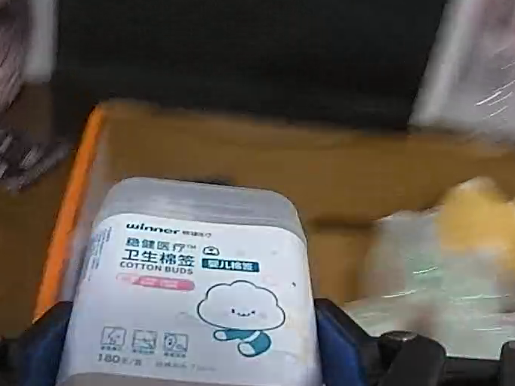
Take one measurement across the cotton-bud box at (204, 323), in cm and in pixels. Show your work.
True size ≈ 5.6 cm
Endpoints: (68, 325), (315, 322)
Size in pixels = √((315 - 68)² + (325 - 322)²) = 247 px
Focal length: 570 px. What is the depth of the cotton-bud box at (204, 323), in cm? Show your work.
Depth = focal length × true size / size in pixels = 570 × 5.6 / 247 = 12.9 cm
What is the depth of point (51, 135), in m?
0.392
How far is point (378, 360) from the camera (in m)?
0.104
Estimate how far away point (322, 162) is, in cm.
32.0
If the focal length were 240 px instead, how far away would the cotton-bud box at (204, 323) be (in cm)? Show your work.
Depth = focal length × true size / size in pixels = 240 × 5.6 / 247 = 5.4 cm
